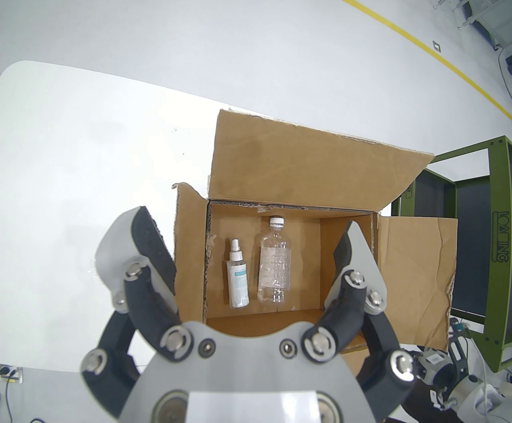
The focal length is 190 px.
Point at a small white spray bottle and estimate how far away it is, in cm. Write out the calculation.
Location: (237, 276)
Endpoints: (234, 238), (239, 308)
Size in pixels = sqrt((239 - 234)^2 + (308 - 238)^2) = 70 px
Physical size ≈ 13.7 cm
Depth = focal length * physical size / size in pixels = 190 * 13.7 / 70 = 37.2 cm
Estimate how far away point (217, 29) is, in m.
1.085
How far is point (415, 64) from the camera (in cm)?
165.5
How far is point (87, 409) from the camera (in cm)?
33.4
